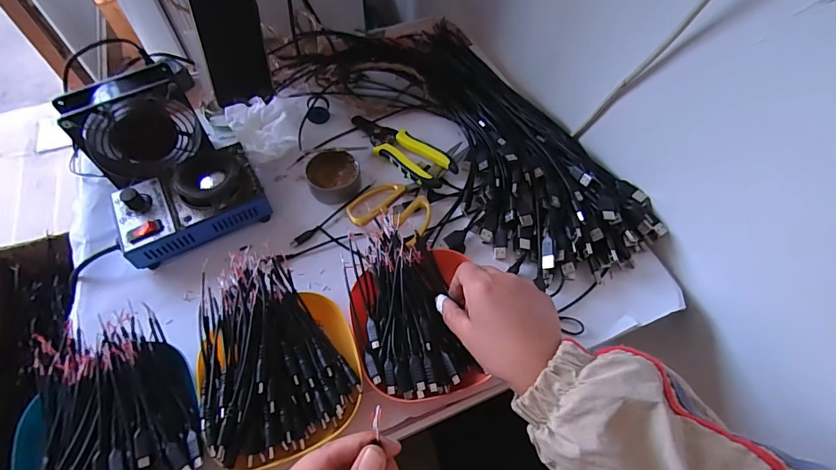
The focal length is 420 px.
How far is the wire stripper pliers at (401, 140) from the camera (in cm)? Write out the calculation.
Opposite edges: (355, 116), (455, 173)
Physical span parallel to the image plane ≈ 14.9 cm
Apparent span = √((455 − 355)² + (173 − 116)²) = 115 px
Depth = focal length × physical span / apparent span = 420 × 14.9 / 115 = 54.4 cm
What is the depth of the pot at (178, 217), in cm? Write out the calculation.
Opposite edges: (117, 241), (259, 180)
Physical span parallel to the image plane ≈ 17.3 cm
Apparent span = √((259 − 117)² + (241 − 180)²) = 155 px
Depth = focal length × physical span / apparent span = 420 × 17.3 / 155 = 46.9 cm
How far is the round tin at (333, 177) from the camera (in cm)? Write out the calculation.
Opposite edges: (305, 177), (361, 177)
Physical span parallel to the image plane ≈ 6.8 cm
Apparent span = 361 − 305 = 56 px
Depth = focal length × physical span / apparent span = 420 × 6.8 / 56 = 51.0 cm
